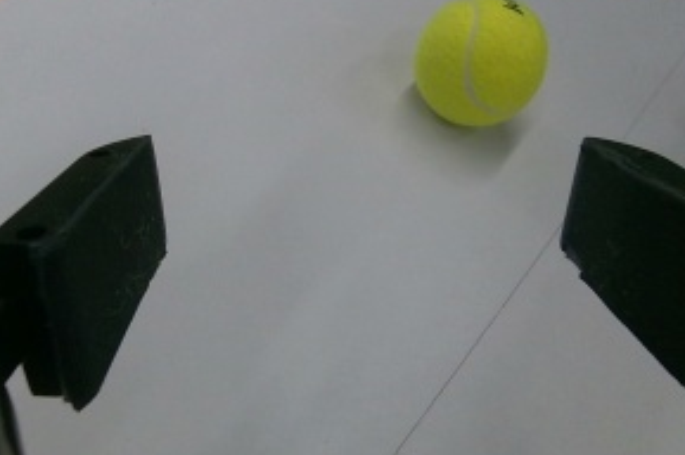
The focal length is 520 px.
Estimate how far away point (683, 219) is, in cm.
7.5
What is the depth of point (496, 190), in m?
0.265
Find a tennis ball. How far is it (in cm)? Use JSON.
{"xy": [484, 41], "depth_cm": 23.7}
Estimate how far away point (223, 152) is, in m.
0.248
